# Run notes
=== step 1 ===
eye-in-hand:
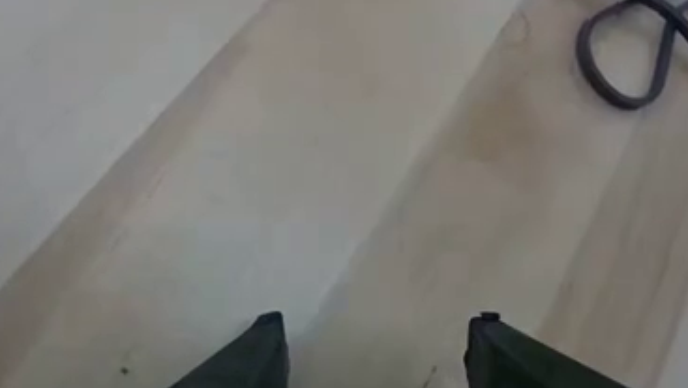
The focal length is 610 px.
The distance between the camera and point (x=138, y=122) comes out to 113 mm.
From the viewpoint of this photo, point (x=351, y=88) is 133 mm away.
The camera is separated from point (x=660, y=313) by 149 mm.
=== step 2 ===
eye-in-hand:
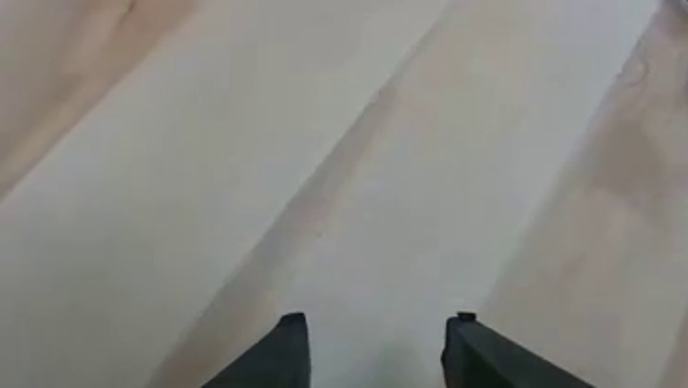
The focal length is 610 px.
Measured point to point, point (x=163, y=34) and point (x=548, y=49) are 96 mm apart.
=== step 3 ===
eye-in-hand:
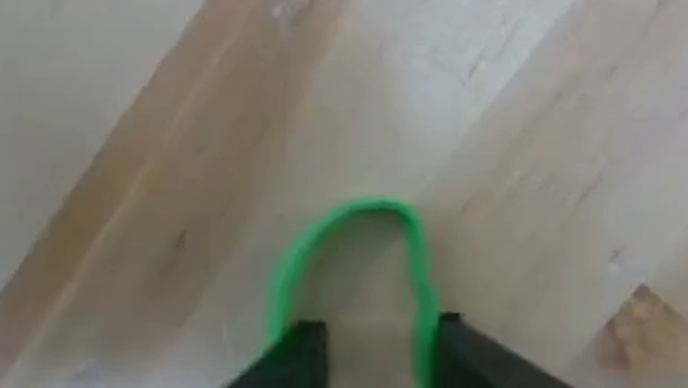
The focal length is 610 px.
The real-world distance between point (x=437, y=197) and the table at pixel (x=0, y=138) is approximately 64 mm.
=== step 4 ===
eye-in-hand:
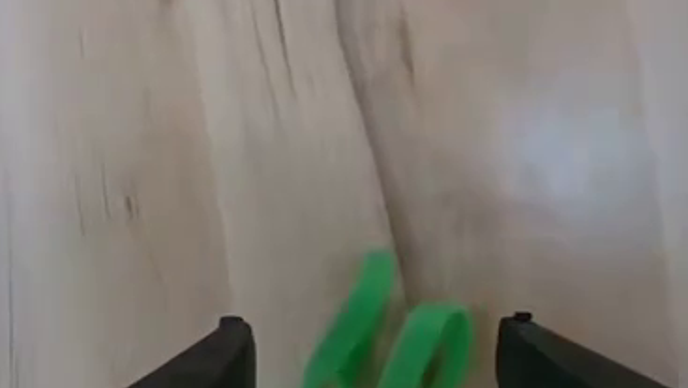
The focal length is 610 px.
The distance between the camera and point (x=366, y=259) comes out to 122 mm.
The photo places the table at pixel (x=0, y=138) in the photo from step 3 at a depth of 86 mm.
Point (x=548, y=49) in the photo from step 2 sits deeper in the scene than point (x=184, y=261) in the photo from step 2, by 42 mm.
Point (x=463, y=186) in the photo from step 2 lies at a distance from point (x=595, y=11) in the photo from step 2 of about 68 mm.
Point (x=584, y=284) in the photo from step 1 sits 143 mm from the camera.
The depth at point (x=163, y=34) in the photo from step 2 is 133 mm.
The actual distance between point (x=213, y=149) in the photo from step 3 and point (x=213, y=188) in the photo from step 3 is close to 6 mm.
